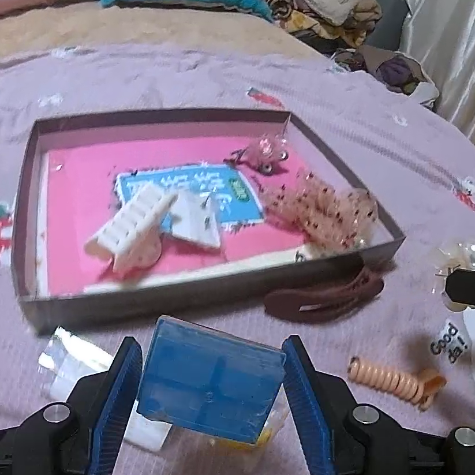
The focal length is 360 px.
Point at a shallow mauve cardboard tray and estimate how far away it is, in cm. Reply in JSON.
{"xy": [98, 307], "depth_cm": 20.4}
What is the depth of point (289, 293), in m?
0.23
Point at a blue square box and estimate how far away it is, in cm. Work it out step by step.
Position in the image: (208, 381)
Edge pixels: (145, 363), (273, 401)
Size in pixels = sqrt((273 - 145)**2 + (401 - 363)**2) = 134 px
Real size ~ 4.0 cm
Depth = focal length * real size / size in pixels = 360 * 4.0 / 134 = 10.7 cm
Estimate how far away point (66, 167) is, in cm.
32.1
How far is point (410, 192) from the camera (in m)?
0.39
